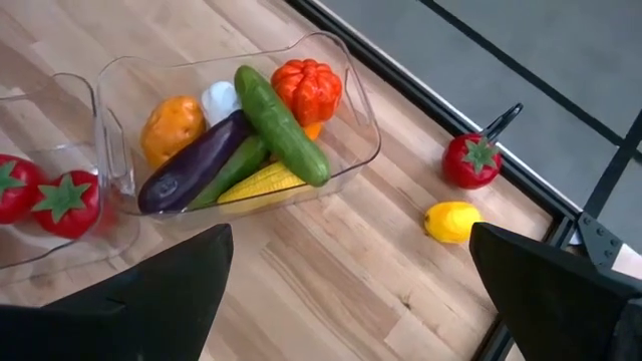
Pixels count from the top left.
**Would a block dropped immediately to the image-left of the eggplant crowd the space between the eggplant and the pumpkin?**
no

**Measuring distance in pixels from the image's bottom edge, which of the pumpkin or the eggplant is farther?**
the pumpkin

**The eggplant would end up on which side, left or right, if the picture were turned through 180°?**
right

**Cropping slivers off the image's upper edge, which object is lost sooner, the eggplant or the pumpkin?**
the pumpkin

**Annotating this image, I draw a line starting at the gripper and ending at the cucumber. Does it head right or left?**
left

